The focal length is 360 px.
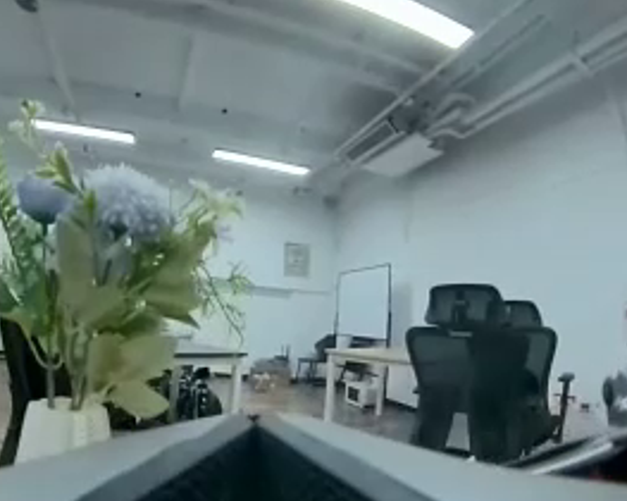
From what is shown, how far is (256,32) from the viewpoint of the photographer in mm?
2800

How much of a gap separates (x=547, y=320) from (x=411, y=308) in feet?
5.39

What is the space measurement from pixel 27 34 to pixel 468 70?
4.24 meters

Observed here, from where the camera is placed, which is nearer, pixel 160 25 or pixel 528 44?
pixel 160 25

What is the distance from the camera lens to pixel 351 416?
3.51 m

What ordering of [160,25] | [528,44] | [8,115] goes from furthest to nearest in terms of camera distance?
[8,115]
[528,44]
[160,25]

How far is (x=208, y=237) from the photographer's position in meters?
0.20

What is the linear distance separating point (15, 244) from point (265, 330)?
534.2 cm

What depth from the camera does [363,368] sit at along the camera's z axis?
440.5cm

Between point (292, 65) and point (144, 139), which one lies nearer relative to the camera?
point (292, 65)

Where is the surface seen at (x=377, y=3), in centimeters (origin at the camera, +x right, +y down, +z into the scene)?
(41.9, -143.5, 188.1)

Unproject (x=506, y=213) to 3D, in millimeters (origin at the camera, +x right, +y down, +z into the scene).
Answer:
(1792, -332, 3221)

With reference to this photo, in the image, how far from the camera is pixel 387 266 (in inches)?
167.98

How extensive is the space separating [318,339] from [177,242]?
5.54 metres

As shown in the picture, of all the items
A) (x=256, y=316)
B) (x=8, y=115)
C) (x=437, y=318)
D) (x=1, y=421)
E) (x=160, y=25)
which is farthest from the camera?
(x=256, y=316)

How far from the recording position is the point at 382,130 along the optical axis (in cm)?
377.7

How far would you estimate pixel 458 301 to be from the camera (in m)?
1.42

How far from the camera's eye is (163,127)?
3.95 meters

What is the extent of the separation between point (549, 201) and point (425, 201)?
5.051ft

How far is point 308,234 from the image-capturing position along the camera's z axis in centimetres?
576.6

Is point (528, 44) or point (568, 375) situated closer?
point (568, 375)

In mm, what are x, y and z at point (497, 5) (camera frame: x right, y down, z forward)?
(1641, -2055, 2646)

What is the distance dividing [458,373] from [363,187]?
13.659 ft
